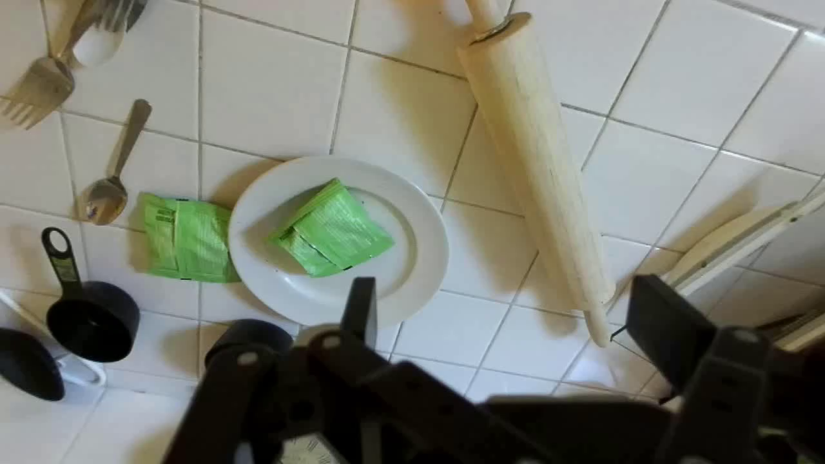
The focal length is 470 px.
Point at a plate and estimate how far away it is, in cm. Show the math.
Position in the image: (399, 280)
Edges: (228, 238), (447, 244)
Apparent span = √((447 - 228)² + (244 - 238)²) = 219 px
True span ≈ 20.7 cm
Depth = focal length · true span / apparent span = 470 · 20.7 / 219 = 44.4 cm
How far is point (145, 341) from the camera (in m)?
0.56
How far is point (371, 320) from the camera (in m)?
0.14
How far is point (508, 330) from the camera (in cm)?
54.7
